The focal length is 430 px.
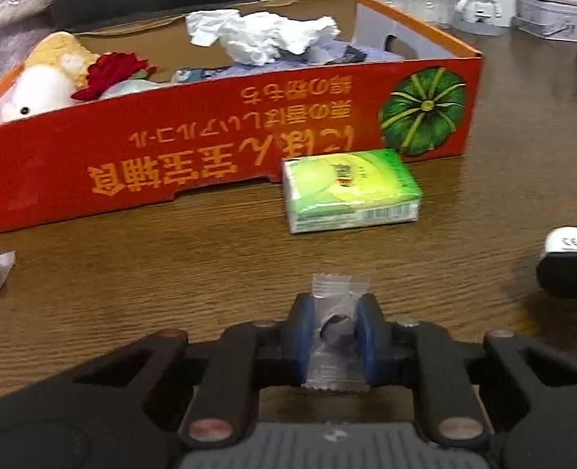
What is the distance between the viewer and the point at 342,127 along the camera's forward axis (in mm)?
237

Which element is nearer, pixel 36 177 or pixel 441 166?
pixel 36 177

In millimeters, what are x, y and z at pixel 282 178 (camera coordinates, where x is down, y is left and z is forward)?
(-33, 4, 250)

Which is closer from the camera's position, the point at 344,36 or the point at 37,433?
the point at 37,433

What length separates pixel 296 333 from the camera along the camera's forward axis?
10.9 centimetres

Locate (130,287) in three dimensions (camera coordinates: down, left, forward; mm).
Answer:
(26, 77, 197)

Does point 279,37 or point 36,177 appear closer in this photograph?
point 36,177

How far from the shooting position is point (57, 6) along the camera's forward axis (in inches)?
17.85

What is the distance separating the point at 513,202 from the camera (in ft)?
0.74

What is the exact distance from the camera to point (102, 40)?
0.37m

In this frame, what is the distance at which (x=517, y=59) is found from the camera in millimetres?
447

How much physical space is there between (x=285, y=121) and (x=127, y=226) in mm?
107

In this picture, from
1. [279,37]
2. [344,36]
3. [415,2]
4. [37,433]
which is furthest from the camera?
[415,2]

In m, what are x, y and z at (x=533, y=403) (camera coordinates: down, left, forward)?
(0.030, -0.041, 0.061)

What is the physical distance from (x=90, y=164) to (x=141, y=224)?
0.04 metres

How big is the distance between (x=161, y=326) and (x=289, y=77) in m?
0.14

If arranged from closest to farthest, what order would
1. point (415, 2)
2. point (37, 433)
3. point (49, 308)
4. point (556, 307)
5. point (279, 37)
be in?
point (37, 433), point (556, 307), point (49, 308), point (279, 37), point (415, 2)

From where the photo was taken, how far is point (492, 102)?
1.118 feet

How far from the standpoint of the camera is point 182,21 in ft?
1.23

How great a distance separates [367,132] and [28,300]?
0.692 ft

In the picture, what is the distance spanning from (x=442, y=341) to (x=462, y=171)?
0.19 m

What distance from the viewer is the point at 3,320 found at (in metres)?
0.18

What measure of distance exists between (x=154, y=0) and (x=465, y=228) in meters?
0.45
